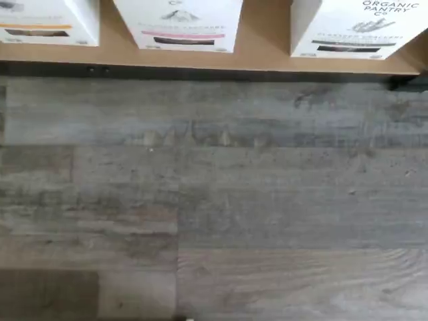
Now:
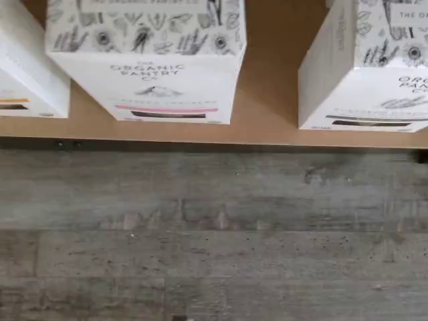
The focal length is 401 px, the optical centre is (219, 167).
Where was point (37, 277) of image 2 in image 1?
[73, 183]
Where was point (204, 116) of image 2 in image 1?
[213, 42]
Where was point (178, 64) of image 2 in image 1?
out of view
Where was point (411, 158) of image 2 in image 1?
[384, 87]
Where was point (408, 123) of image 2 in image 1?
[377, 48]
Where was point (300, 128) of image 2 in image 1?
[291, 56]
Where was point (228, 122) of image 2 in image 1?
[231, 51]
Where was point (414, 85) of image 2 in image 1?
[374, 9]
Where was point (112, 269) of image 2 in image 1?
[136, 177]
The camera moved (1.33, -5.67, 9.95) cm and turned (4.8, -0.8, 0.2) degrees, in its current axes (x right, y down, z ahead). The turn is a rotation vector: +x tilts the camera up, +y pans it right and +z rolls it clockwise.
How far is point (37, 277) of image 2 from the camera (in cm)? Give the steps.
In image 1: (73, 183)
Lens distortion: small
With the camera's turn undone = (73, 183) rotated by (-4.8, 0.8, -0.2) degrees = (78, 217)
Shift in y = 217 - 277 = -60 px
Pixels from centre = 217 - 167 = 50 px
Depth = (focal length · move down - pixels from centre · move ahead) / shift = (401 · (-5.67) - 50 · 9.95) / (-60) = (-2273.67 - 497.5) / (-60) = -2771.17 / (-60) = 46.2 cm
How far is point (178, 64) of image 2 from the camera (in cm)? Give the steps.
In image 1: out of view, so can't triangulate
Depth ≈ 26.0 cm
